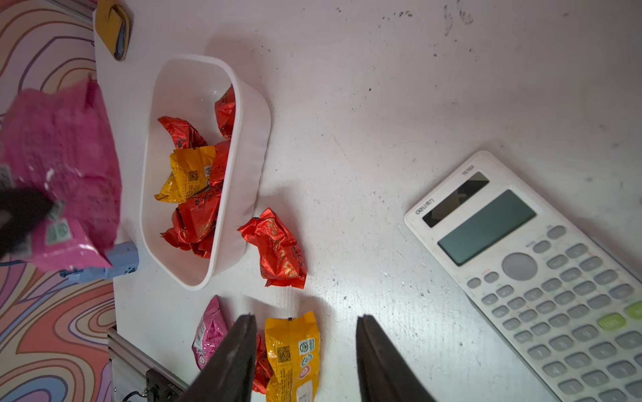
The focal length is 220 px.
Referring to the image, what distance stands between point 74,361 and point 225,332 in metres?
0.503

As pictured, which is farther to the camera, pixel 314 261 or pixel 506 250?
pixel 314 261

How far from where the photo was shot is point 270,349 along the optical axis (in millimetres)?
231

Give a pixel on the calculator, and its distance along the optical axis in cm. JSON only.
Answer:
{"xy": [541, 264], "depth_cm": 15.3}

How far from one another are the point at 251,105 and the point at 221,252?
154 millimetres

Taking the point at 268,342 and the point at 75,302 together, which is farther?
the point at 75,302

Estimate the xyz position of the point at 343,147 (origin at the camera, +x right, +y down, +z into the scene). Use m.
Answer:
(0.032, -0.051, 0.232)

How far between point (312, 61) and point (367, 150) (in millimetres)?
111

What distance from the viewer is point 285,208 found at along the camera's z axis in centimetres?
27.4

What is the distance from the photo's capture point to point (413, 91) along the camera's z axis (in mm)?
197

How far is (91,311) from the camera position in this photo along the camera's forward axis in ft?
1.781

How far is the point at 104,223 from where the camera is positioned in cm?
15.3

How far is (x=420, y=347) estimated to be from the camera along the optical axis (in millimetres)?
207

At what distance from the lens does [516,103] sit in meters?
0.165

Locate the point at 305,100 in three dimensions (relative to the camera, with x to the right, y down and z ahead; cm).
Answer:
(-0.8, -10.4, 25.1)

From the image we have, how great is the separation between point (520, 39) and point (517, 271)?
6.10 inches

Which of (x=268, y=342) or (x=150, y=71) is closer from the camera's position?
(x=268, y=342)

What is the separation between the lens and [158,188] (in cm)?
33.2
